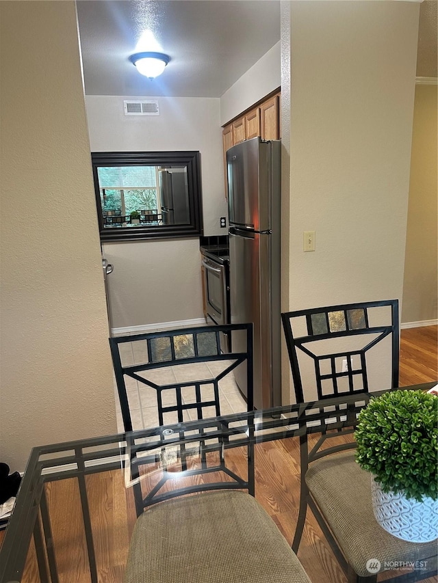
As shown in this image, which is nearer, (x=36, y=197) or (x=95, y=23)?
(x=36, y=197)

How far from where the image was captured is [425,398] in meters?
0.83

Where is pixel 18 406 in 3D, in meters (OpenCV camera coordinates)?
(-1.02, 0.58, 2.04)

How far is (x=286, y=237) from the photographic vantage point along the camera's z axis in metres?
2.29

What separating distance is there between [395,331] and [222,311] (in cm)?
213

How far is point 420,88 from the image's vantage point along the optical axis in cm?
366

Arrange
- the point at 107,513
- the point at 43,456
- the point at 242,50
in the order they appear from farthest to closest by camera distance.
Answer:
1. the point at 242,50
2. the point at 107,513
3. the point at 43,456

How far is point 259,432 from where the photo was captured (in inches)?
57.2

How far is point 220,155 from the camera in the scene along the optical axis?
4.41m

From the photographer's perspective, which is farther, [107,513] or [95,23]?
[95,23]

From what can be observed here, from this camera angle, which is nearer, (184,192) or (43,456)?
(43,456)

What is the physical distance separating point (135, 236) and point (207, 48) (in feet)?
6.67

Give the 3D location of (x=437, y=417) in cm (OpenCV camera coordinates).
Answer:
(42, 24, 77)

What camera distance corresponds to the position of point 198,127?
4.31 m

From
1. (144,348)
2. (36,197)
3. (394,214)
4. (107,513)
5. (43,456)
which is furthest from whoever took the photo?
(144,348)

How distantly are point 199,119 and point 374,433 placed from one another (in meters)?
4.12

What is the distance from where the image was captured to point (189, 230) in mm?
4465

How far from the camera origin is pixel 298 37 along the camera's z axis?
2031mm

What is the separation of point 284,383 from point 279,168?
1297 mm

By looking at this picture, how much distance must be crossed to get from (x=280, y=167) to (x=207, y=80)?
1.89 metres

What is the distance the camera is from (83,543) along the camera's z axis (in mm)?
1377

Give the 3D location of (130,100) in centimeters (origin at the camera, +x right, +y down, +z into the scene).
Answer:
(-90, -195, 409)

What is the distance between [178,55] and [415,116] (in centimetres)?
226
